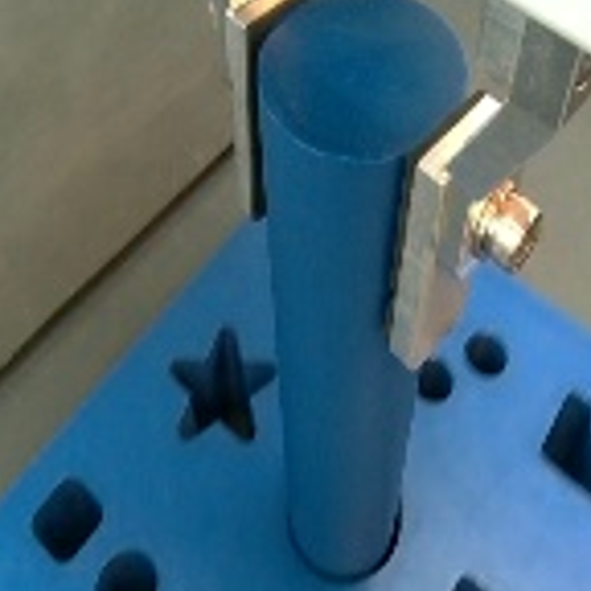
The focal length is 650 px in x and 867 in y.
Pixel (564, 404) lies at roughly 0.267 metres from the camera.
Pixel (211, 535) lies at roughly 0.236 metres from the camera.
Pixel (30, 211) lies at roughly 0.343 metres from the camera.
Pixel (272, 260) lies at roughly 0.144 metres from the camera.
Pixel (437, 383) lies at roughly 0.282 metres from the camera.
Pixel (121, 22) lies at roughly 0.376 metres from the camera.
